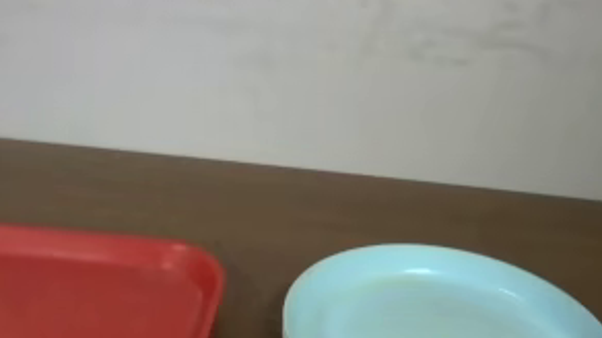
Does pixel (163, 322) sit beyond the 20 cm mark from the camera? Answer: yep
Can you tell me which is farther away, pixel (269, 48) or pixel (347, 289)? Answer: pixel (269, 48)
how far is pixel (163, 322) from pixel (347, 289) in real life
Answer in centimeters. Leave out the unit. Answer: 11.4
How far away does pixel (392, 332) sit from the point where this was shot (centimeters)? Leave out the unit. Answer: 38.8
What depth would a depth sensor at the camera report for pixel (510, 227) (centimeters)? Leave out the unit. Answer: 55.1
